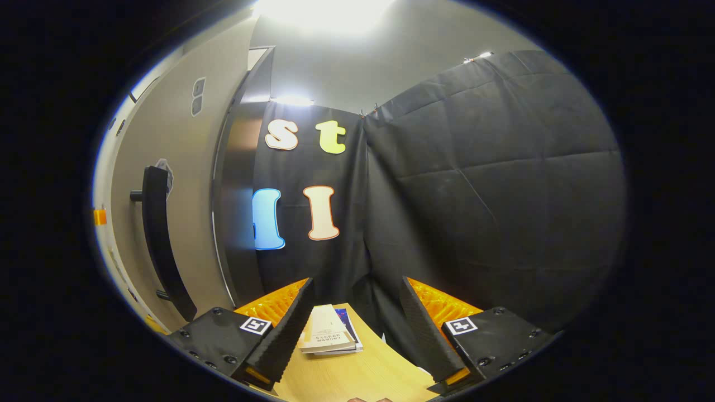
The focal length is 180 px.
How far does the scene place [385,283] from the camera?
848 mm

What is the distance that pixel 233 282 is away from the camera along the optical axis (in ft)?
0.820

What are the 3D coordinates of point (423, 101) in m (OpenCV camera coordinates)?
(0.308, -0.569, 0.691)

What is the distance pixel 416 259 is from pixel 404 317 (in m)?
0.400

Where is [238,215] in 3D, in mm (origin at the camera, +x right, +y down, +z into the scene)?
(-294, 29, 363)

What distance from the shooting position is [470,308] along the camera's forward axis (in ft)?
0.254

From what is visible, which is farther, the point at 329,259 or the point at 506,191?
the point at 329,259

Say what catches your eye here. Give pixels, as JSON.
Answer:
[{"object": "long dark bar handle", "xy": [159, 240]}, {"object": "wooden table", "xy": [362, 377]}]

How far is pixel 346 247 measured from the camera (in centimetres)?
98.5

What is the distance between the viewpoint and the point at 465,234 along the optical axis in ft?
1.719

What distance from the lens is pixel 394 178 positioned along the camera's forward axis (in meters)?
0.865

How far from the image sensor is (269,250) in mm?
720

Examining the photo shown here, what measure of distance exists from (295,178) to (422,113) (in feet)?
2.406

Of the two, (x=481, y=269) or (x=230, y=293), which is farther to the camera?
(x=481, y=269)

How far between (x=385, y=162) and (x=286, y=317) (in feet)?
3.068

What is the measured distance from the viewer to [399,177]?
83.1 cm

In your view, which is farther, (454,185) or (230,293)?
(454,185)

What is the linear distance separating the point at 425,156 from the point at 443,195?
0.213 metres
